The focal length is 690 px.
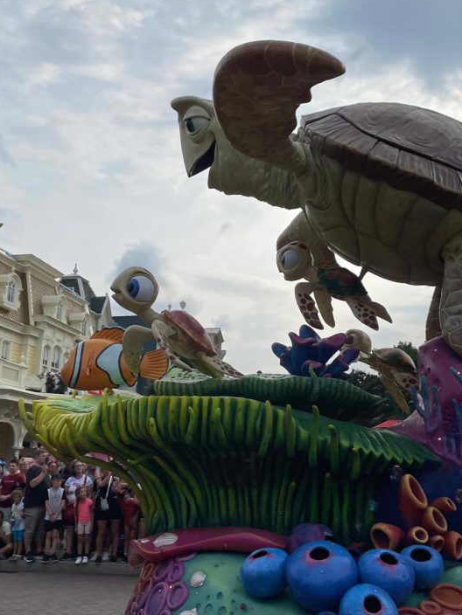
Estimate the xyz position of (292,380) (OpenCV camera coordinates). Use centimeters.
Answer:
(43, 51, 479)

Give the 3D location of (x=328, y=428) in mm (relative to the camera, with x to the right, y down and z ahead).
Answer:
(619, 769, 4375)

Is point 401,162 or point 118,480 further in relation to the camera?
point 118,480

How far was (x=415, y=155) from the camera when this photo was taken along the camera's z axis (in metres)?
4.84

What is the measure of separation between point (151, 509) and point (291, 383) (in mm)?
1522

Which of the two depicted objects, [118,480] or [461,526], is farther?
[118,480]

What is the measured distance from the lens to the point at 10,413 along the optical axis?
27.6 metres

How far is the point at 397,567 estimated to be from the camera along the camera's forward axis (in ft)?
12.9

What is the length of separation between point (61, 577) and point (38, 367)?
24.2 m

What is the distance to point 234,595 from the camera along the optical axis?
4.14 metres

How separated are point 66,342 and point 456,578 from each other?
3308 cm

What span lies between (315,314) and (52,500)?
246 inches

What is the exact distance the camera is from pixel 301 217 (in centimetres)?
623

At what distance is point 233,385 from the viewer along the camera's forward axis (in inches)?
192

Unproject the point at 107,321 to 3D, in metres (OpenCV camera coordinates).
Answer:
(-7.37, 0.86, 41.29)

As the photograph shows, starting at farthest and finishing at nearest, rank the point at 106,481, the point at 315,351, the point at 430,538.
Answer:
the point at 106,481 > the point at 315,351 > the point at 430,538

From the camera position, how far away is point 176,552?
15.1 feet

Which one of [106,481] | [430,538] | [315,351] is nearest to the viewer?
[430,538]

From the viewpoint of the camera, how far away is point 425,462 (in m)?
4.69

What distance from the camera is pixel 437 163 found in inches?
191

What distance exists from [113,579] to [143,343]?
18.5ft

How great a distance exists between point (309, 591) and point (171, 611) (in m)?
0.97

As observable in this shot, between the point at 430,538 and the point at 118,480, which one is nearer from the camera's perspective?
the point at 430,538
